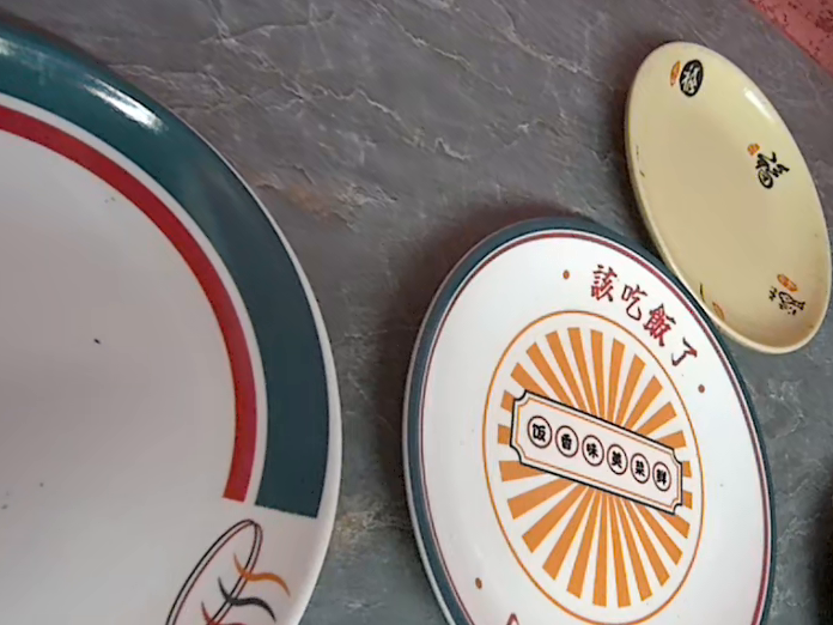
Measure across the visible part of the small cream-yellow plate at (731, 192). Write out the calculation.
True size ≈ 15.3 cm
Opposite edges: (657, 48), (797, 350)
Size in pixels = √((797 - 657)² + (350 - 48)²) = 333 px
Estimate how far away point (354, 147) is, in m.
0.282
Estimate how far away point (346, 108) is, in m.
0.284
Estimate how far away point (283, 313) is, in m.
0.231
